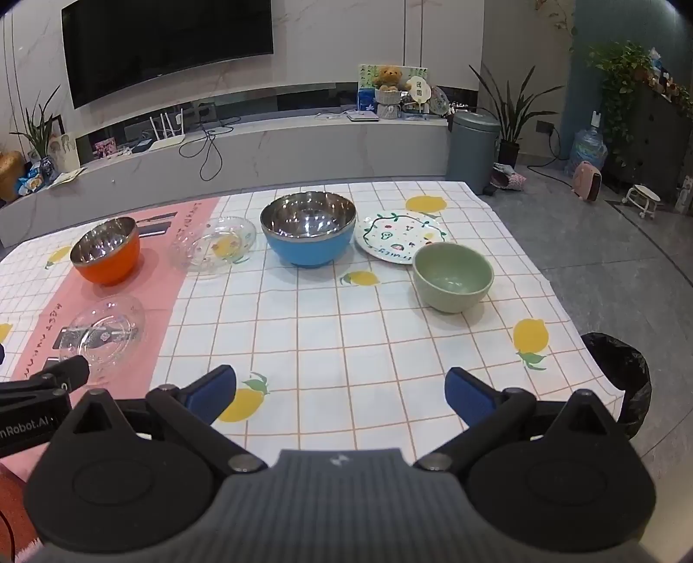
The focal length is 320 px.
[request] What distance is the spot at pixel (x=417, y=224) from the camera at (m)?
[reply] Its depth is about 0.516 m.
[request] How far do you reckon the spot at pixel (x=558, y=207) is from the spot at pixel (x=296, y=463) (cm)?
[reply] The distance is about 194.5 cm.
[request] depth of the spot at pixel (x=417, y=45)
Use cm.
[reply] 136.3 cm.
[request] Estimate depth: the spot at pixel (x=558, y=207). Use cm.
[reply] I'd say 147.4 cm.
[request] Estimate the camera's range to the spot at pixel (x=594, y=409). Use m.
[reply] 0.063 m or so.
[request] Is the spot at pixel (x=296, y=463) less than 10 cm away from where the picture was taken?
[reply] Yes
